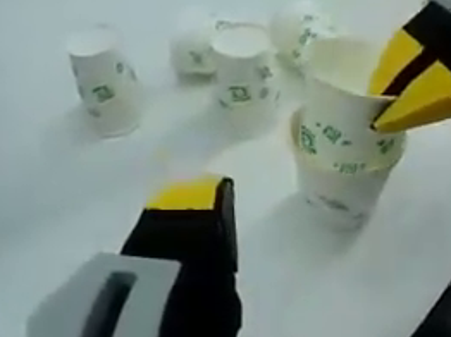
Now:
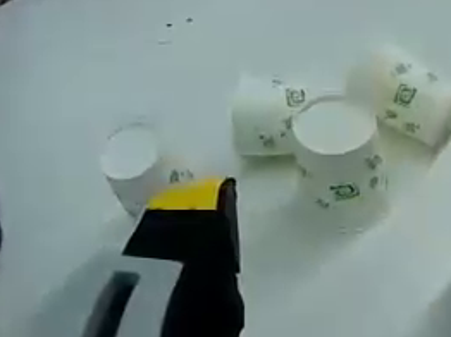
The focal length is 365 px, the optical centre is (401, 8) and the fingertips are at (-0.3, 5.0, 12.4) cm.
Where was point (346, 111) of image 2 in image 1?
[254, 32]
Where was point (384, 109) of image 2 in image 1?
[292, 48]
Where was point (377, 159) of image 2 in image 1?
[268, 71]
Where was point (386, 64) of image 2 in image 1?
[301, 15]
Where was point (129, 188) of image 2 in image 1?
[85, 64]
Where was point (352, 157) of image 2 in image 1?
[247, 64]
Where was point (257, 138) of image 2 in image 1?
[189, 55]
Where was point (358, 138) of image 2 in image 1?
[255, 49]
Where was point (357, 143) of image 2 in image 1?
[252, 52]
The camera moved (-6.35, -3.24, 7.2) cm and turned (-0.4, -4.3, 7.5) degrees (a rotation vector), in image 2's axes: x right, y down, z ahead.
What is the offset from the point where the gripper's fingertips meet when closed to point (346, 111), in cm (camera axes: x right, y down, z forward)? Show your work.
Match in image 1: (254, 32)
Lens distortion: small
With the camera's turn undone = (254, 32) rotated by (0.4, 4.3, -7.5) degrees = (289, 46)
Parallax in y = 46 - 111 = -65 px
Pixels from centre = 46 - 8 = 38 px
Depth = (focal length * move down - pixels from centre * move ahead) / parallax = (365 * (-3.24) - 38 * 7.2) / (-65) = (-1182.6 - 273.6) / (-65) = -1456.2 / (-65) = 22.4 cm
Right of the camera ~ -3.5 cm
Down from the camera ~ 6.5 cm
From the fingertips = (right, down, depth) - fingertips = (-3.5, 6.5, 22.4) - (-0.3, 5.0, 12.4) = (-3.2, 1.5, 10.0) cm
Between the fingers? no
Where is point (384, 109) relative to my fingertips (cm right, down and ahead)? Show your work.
Match in image 1: (292, 48)
Lens distortion: too large to triangulate
Depth by eye ~ 29.0 cm
Right of the camera ~ -1.4 cm
Down from the camera ~ 8.3 cm
From the fingertips = (right, down, depth) - fingertips = (-1.4, 8.3, 29.0) - (-0.3, 5.0, 12.4) = (-1.1, 3.3, 16.6) cm
Between the fingers? no
